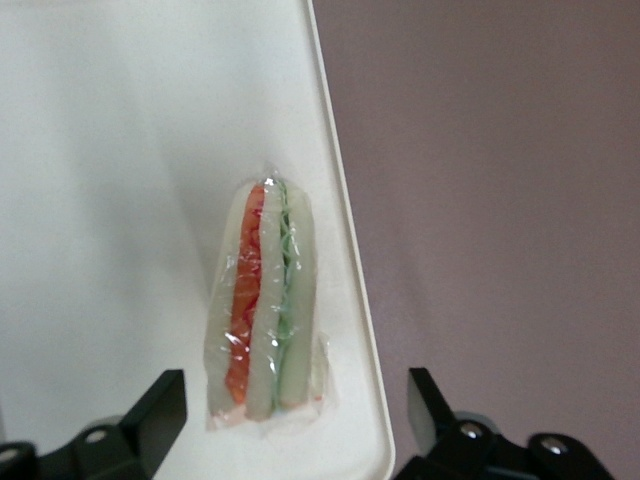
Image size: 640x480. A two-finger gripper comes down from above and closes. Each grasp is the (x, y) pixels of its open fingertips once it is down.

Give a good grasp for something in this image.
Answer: [[186, 337], [330, 290]]

